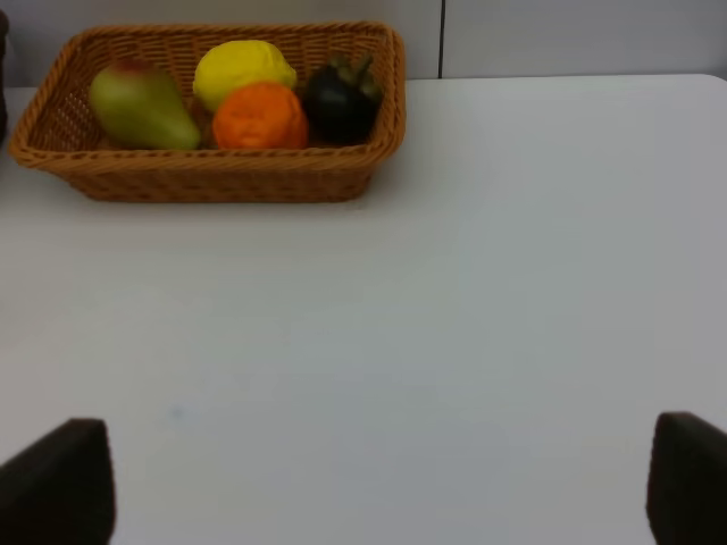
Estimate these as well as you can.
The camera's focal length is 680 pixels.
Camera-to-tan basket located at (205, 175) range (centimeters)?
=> 52 cm.
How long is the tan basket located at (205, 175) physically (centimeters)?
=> 29 cm.
